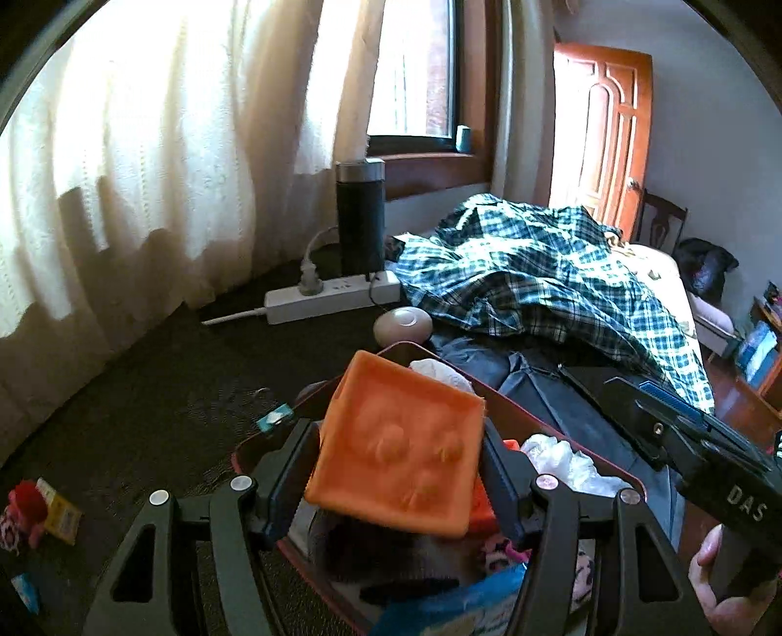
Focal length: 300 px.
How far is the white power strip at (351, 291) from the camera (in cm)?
40.6
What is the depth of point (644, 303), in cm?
40.4
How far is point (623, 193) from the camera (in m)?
1.369
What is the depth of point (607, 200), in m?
1.509
